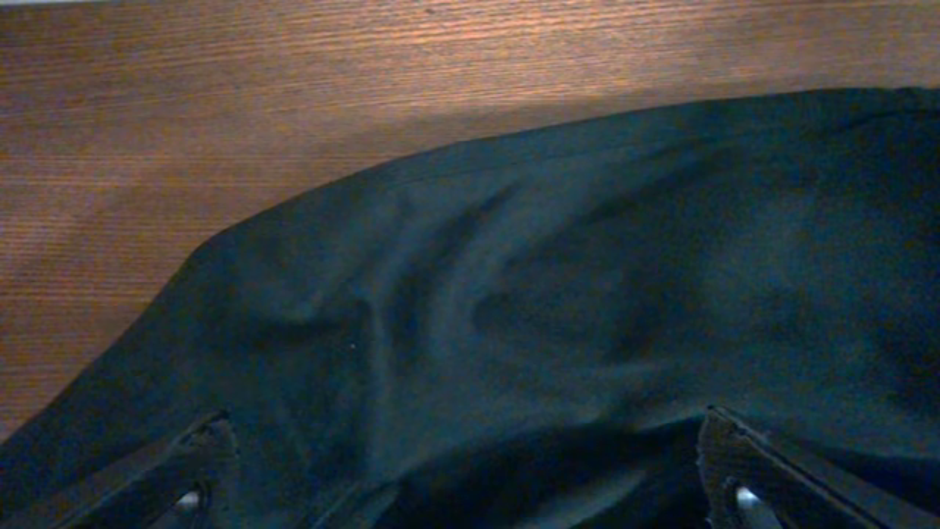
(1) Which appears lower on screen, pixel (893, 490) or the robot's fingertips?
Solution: pixel (893, 490)
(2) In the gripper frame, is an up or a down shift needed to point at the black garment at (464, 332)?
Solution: down
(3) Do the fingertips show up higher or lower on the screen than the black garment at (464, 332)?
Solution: lower
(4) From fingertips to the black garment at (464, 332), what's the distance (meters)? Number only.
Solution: 0.123
